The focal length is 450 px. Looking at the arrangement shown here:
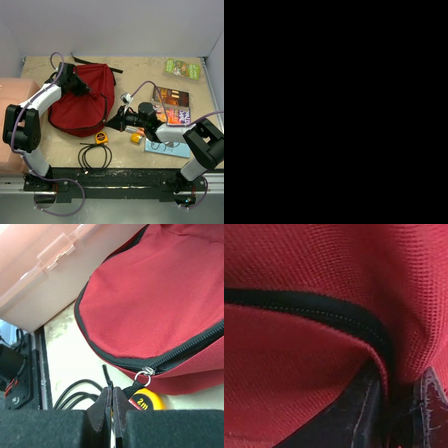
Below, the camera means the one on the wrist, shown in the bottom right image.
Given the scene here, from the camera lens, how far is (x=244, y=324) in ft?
0.44

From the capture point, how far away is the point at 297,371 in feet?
0.48

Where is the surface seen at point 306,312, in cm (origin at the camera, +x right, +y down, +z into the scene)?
(-0.8, -0.7, 14.1)

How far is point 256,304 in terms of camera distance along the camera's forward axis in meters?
0.14

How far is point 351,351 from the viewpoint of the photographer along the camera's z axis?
0.14 m

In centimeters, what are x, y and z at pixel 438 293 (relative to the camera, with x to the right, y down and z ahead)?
(3.1, -1.3, 13.3)

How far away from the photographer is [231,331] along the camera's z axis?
0.445ft

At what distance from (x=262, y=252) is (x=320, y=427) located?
58mm

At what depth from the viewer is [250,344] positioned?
0.14 metres

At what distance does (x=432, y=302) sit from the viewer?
0.436ft

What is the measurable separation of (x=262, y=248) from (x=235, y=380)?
43 mm

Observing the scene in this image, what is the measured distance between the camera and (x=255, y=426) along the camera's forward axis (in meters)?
0.16

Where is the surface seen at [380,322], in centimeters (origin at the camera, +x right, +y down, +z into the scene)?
(1.5, -0.5, 14.6)

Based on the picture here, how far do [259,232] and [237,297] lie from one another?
0.02m

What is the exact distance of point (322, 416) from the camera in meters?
0.10
